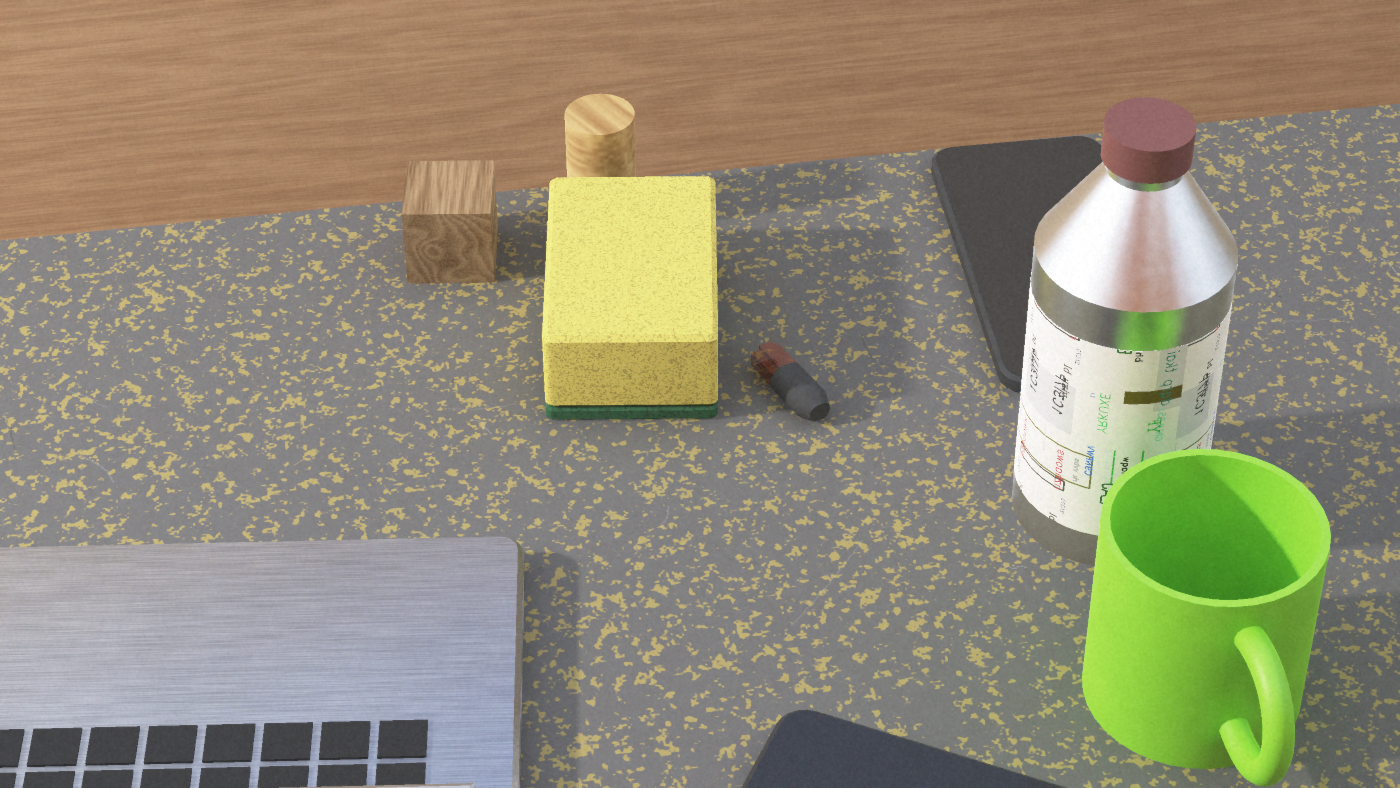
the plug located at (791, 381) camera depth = 113.1 cm.
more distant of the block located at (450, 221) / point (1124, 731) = The block located at (450, 221).
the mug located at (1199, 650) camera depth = 96.5 cm.
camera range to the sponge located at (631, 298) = 112.3 cm.
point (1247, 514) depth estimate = 101.6 cm.
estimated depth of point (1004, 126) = 169.4 cm.
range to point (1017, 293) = 117.5 cm.
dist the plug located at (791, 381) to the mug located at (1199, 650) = 22.5 cm.
